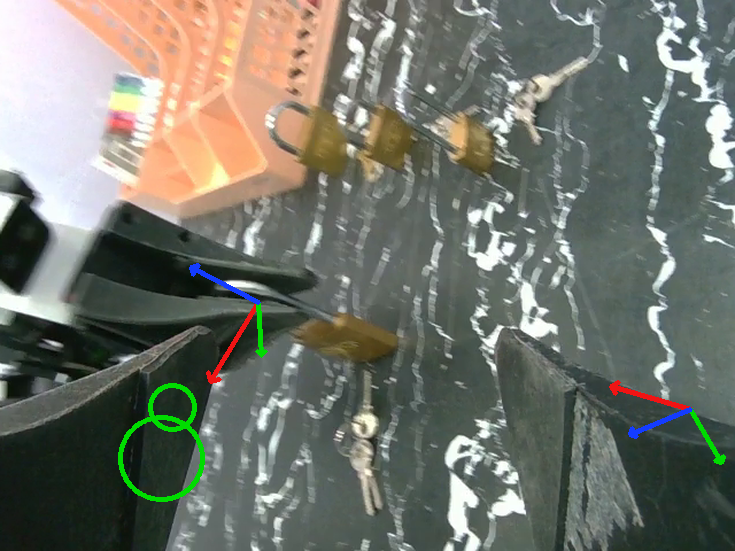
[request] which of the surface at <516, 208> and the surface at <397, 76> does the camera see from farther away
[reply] Looks like the surface at <397, 76>.
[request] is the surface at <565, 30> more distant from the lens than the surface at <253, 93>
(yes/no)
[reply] no
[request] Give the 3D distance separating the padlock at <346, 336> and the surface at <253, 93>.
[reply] Just about 10.0 in.
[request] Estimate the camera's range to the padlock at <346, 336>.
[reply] About 12.0 in.
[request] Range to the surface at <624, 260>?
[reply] Around 8.7 in.
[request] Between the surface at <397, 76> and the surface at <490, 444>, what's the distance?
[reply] Approximately 11.2 in.
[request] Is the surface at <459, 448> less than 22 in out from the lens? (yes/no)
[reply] yes
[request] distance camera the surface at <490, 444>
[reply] It's about 9.9 in away.
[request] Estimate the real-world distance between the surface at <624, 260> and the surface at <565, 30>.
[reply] They're about 5.6 in apart.
